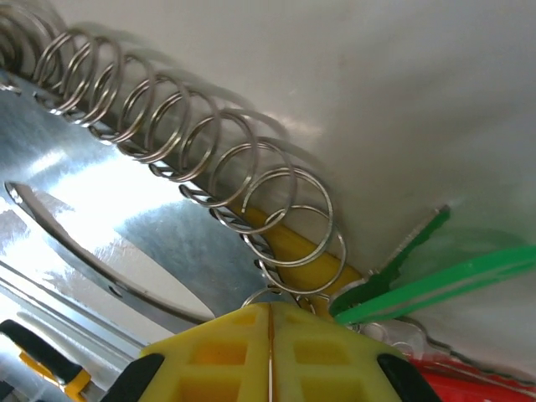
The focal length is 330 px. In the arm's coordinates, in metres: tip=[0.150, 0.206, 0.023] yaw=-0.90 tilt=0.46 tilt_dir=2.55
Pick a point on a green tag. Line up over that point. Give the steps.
Green tag: pixel (435, 280)
Spot straight below the gripper: (281, 299)
Offset right in the picture ~ 0.036 m
Offset up in the picture ~ 0.023 m
Picture right, in the arm's axes = (cos(yaw), sin(yaw)) = (cos(-0.90), sin(-0.90)) = (0.622, -0.783)
Picture up, in the arm's axes = (-sin(yaw), cos(yaw)) = (0.783, 0.622)
Move = offset right * picture right + offset up * picture up = 0.036 * (0.622, -0.783) + 0.023 * (0.783, 0.622) = (0.040, -0.014) m
Goal = tip + move = (0.150, 0.206) + (0.040, -0.014) = (0.190, 0.192) m
Length of the move = sqrt(0.040**2 + (-0.014)**2) = 0.042 m
Lined up to begin with (within 0.02 m)? 0.042 >= 0.02, so no
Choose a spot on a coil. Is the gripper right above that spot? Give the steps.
Coil: pixel (210, 151)
Spot straight below the gripper: (281, 299)
Offset right in the picture ~ -0.020 m
Offset up in the picture ~ 0.045 m
Picture right, in the arm's axes = (cos(yaw), sin(yaw)) = (cos(-0.90), sin(-0.90)) = (0.622, -0.783)
Picture up, in the arm's axes = (-sin(yaw), cos(yaw)) = (0.783, 0.622)
Move = offset right * picture right + offset up * picture up = -0.020 * (0.622, -0.783) + 0.045 * (0.783, 0.622) = (0.023, 0.044) m
Goal = tip + move = (0.150, 0.206) + (0.023, 0.044) = (0.173, 0.250) m
Length of the move = sqrt(0.023**2 + 0.044**2) = 0.050 m
Lined up (within 0.02 m)? 0.050 >= 0.02, so no
